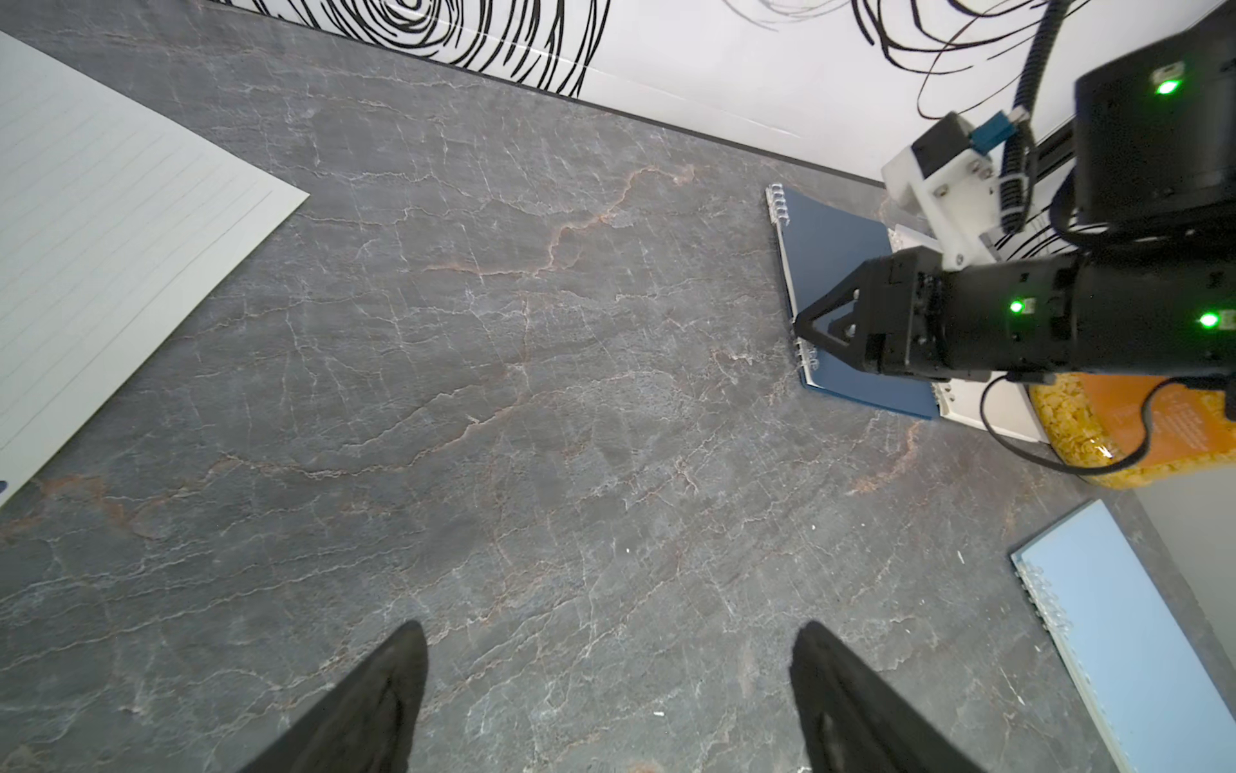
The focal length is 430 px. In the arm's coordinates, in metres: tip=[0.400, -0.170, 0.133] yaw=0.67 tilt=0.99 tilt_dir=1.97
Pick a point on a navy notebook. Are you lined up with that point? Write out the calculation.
Navy notebook: at (826, 239)
Going straight down, the gripper lands at: (509, 628)
Gap right in the image ≈ 0.272 m
Gap up in the image ≈ 0.315 m
Image right, in the arm's axes = (cos(yaw), sin(yaw)) = (cos(0.67), sin(0.67)) = (0.784, 0.621)
Image up, in the arm's axes = (-sin(yaw), cos(yaw)) = (-0.621, 0.784)
Move = gap right × image right + gap up × image up = 0.272 × (0.784, 0.621) + 0.315 × (-0.621, 0.784) = (0.018, 0.416) m
New position = tip + move = (0.400, -0.170) + (0.018, 0.416) = (0.418, 0.246) m
Distance to move = √(0.018² + 0.416²) = 0.416 m
Lined up (within 0.02 m)? 0.416 ≥ 0.02, so no
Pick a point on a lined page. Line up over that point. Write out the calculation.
Lined page: at (135, 210)
Going straight down, the gripper lands at: (509, 628)
Gap right in the image ≈ -0.196 m
Gap up in the image ≈ 0.168 m
Image right, in the arm's axes = (cos(yaw), sin(yaw)) = (cos(0.67), sin(0.67)) = (0.784, 0.621)
Image up, in the arm's axes = (-sin(yaw), cos(yaw)) = (-0.621, 0.784)
Move = gap right × image right + gap up × image up = -0.196 × (0.784, 0.621) + 0.168 × (-0.621, 0.784) = (-0.258, 0.010) m
New position = tip + move = (0.400, -0.170) + (-0.258, 0.010) = (0.142, -0.160) m
Distance to move = √((-0.258)² + 0.010²) = 0.258 m
Lined up before moving (within 0.02 m)? 0.258 ≥ 0.02, so no
